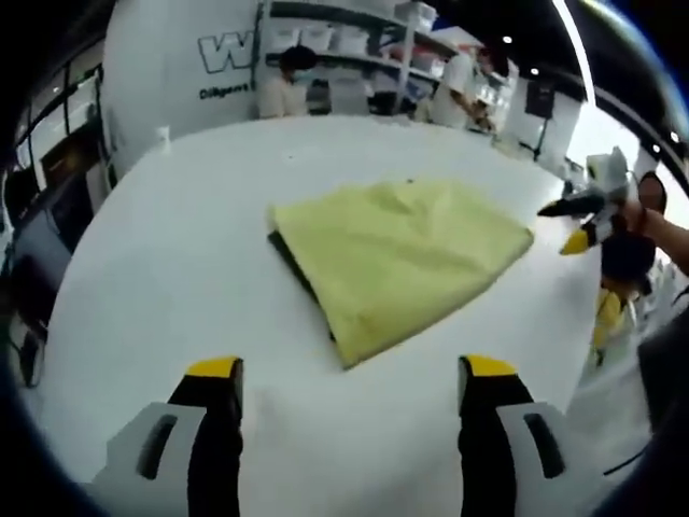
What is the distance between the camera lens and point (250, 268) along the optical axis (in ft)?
0.704

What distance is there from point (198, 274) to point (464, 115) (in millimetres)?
1779

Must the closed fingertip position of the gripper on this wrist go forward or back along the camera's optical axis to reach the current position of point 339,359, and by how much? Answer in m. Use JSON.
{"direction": "forward", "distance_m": 0.035}

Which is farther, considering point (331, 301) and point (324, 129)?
point (324, 129)

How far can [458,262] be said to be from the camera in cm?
24.8

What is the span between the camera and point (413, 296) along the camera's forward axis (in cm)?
20.4

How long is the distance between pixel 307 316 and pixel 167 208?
0.309m

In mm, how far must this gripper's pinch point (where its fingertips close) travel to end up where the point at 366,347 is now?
45

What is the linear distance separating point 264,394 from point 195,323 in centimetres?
8.9

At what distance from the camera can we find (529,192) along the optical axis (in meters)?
0.548

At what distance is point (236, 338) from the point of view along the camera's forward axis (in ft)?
0.525

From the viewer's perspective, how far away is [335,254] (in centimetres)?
23.2

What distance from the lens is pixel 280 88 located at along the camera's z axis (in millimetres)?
1038

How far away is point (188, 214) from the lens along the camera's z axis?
272 millimetres

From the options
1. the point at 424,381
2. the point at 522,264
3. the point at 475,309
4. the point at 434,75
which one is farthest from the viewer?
the point at 434,75

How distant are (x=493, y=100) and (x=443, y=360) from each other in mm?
4608

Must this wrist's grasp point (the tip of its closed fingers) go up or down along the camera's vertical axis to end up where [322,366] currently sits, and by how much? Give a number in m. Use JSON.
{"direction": "down", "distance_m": 0.028}

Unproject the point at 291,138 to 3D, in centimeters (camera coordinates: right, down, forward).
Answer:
(-16.4, -34.1, 57.2)

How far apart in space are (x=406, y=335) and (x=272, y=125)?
84.1cm

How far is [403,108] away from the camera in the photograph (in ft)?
7.243

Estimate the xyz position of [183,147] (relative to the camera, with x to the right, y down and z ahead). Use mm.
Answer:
(-557, -376, 552)

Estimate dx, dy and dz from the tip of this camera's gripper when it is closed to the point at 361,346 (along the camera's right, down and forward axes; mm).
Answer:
(12, 15, 38)

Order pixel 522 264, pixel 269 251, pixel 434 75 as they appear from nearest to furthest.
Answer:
pixel 269 251 < pixel 522 264 < pixel 434 75

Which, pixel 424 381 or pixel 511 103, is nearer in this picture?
pixel 424 381

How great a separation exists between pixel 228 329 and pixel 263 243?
0.108m

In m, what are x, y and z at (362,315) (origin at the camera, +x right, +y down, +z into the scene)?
(0.011, 0.046, 0.183)

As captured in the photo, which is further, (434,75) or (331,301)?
(434,75)
